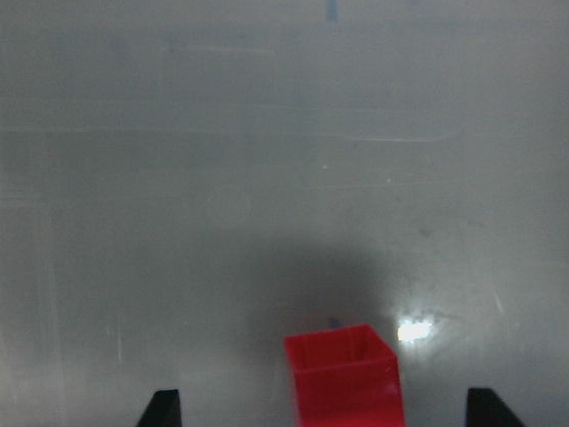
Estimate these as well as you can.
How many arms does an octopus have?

Eight arms

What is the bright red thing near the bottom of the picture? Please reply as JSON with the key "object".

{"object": "block"}

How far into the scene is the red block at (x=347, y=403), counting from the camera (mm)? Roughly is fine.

134

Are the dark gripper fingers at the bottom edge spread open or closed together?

Spread open

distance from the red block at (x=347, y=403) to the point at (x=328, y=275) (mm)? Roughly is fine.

50

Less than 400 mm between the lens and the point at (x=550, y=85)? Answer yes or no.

Yes.

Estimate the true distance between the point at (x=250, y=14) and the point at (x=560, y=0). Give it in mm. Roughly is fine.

118

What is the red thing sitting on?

The red thing is on a shiny grey surface.

